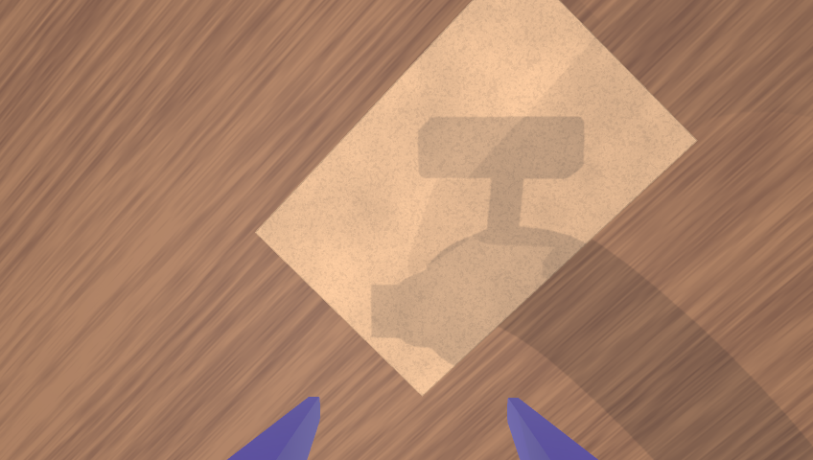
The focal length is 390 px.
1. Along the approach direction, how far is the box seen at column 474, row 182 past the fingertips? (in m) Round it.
Around 0.07 m
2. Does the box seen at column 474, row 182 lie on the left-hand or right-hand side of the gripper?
Right
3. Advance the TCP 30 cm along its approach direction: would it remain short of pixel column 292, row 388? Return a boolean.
False
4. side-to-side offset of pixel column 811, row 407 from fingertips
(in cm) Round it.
Right: 26 cm
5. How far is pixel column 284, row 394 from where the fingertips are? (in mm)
Around 186 mm
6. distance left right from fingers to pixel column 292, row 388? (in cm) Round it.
Left: 9 cm
